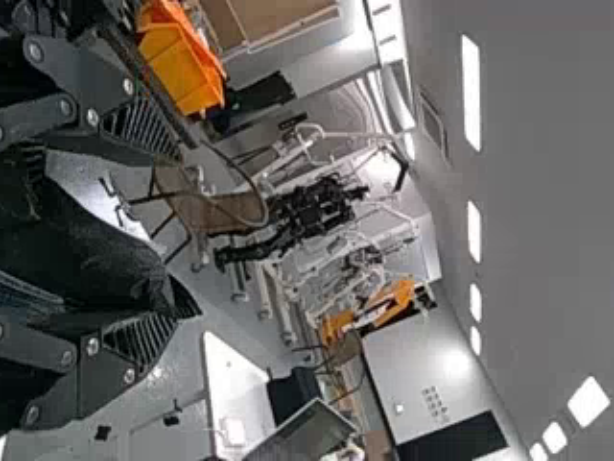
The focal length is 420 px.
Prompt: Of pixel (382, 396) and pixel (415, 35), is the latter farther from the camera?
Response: no

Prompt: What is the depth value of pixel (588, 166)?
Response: 2.75 m

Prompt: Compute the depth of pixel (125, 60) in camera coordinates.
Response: 1.27 m

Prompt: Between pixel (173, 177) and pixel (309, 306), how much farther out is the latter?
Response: 3.83 m

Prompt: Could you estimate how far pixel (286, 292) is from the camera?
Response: 5.14 m

